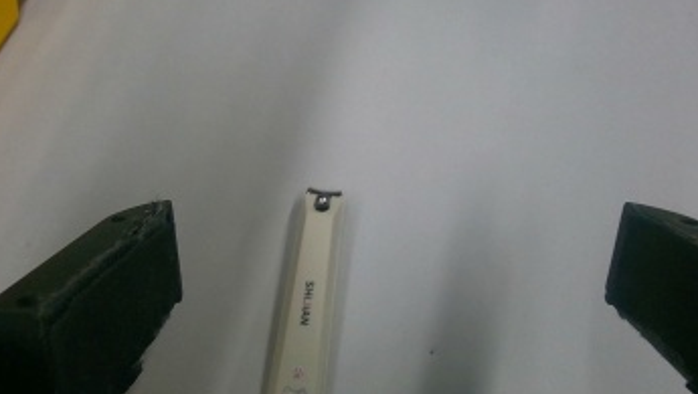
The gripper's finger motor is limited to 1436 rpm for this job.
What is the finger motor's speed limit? The finger motor's speed limit is 1436 rpm.
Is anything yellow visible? Yes, part of something yellow shows in the top left corner.
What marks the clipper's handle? Dark printed lettering
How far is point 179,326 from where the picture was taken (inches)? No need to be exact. Roughly 5 inches.
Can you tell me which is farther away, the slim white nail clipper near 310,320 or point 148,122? That's point 148,122.
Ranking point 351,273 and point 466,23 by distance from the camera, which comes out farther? Point 466,23 is the more distant one.
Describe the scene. A slim, pale nail clipper lies on a plain whitish surface, with its lower end cut off by the photo's edge. Dark gripper fingers show on the left and right, and a bit of something yellow is in the top left corner.
